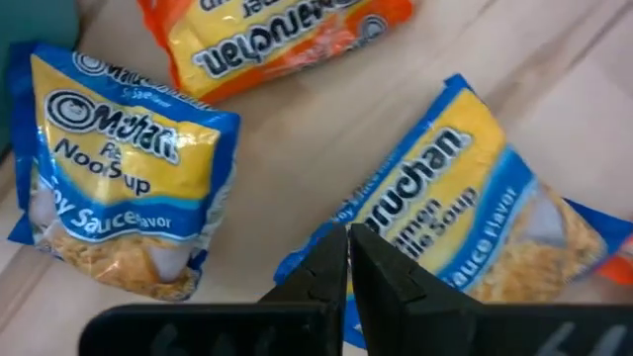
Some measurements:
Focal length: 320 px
Query: Camera-to-spot at pixel [190, 257] range? Write numbers in words.
Result: sixteen centimetres
Query: What's the distance from my viewpoint to the spot at pixel [174, 268]? Write numbers in words.
Result: sixteen centimetres
Query: Is the separation between the spot at pixel [521, 96] and the camera under 9 centimetres?
Result: no
Query: From where this photo was taken, how far away is the spot at pixel [384, 93]? Write numbers in words.
Result: eighteen centimetres
Query: The spot at pixel [22, 136] is how far from the spot at pixel [521, 96]? Write numbers in words.
Result: twenty-seven centimetres
Query: Compute the depth of the spot at pixel [75, 23] in camera coordinates. Write numbers in words.
Result: eighteen centimetres
